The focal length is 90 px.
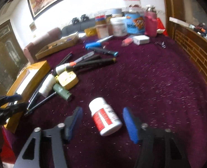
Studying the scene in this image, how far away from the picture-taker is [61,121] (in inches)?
5.77

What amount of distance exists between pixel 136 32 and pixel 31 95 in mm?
510

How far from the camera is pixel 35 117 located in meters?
0.160

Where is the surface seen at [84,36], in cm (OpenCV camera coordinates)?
(-13.6, -35.2, 54.9)

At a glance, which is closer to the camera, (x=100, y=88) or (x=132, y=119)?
(x=132, y=119)

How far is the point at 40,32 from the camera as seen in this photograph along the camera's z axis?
1.509 m

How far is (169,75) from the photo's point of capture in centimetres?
17.1

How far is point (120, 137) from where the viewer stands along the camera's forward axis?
0.111m

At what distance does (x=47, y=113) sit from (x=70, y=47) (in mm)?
391

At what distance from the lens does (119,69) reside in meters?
0.217

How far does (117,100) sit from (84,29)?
1.554 meters

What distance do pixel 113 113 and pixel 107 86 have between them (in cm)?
8.1

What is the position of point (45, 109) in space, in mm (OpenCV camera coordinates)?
(-146, 64, 173)

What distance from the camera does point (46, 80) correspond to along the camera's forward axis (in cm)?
20.6

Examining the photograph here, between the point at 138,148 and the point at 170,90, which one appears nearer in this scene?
the point at 138,148

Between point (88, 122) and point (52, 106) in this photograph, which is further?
point (52, 106)

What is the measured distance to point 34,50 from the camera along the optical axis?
1007 mm

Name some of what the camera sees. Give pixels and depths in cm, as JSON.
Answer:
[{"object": "red label", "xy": [105, 116], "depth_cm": 10.6}]
